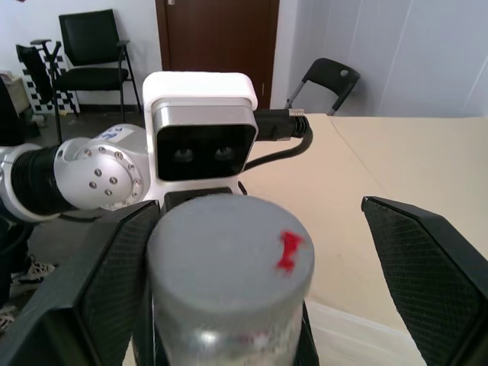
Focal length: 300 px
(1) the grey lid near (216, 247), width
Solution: about 4.2 centimeters
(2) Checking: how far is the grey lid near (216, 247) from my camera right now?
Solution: about 7.8 centimeters
